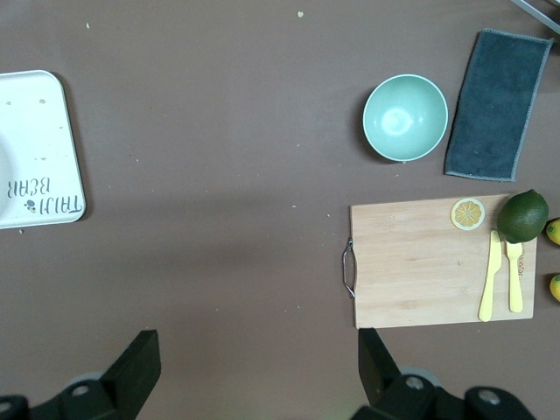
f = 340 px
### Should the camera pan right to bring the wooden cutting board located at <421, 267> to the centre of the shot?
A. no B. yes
B

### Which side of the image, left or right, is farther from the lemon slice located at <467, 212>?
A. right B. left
B

